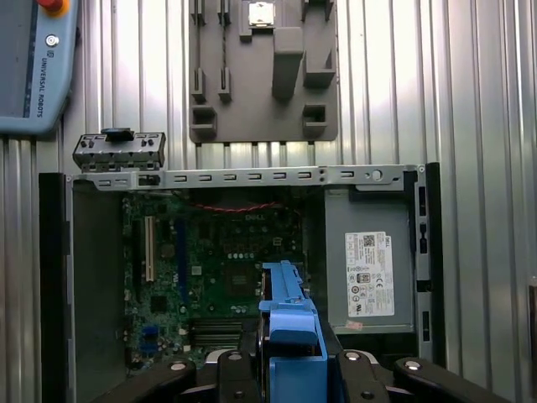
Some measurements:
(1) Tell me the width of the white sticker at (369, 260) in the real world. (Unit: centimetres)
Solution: 4.3 centimetres.
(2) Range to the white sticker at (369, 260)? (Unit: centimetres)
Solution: 30.6 centimetres.
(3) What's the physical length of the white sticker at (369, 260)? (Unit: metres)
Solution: 0.077 metres.
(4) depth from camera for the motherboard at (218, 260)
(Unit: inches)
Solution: 17.6 inches.
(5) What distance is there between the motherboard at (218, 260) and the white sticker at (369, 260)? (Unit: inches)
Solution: 8.5 inches.
